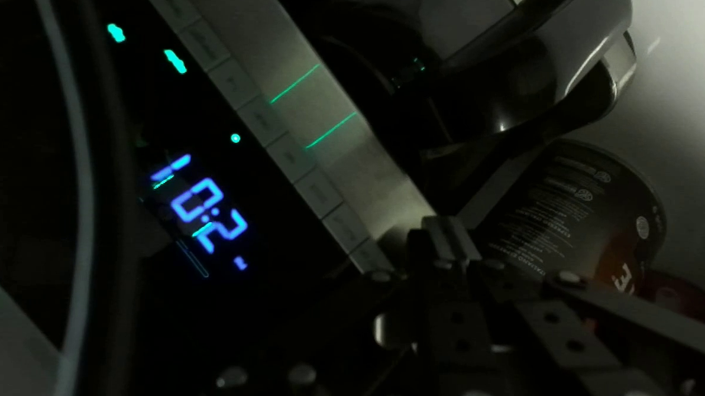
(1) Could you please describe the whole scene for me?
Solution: This is a dim, tilted close-up of a kitchen-style appliance with a glossy black front, glowing blue digits and small green lights beside a metallic strip. On the right are a shiny dark curved part and a dark can with printed text, against a pale grey surface. The dark metal parts of a gripper reach in along the bottom.
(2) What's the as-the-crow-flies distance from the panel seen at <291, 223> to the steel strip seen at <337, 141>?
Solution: 1.5 inches
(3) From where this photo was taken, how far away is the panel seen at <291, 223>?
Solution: 6.0 inches
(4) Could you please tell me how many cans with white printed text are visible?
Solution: There is one can with white printed text.
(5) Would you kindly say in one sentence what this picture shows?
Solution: It shows a dimly lit appliance with a glowing digital display, next to a dark printed can, with a gripper in the foreground.
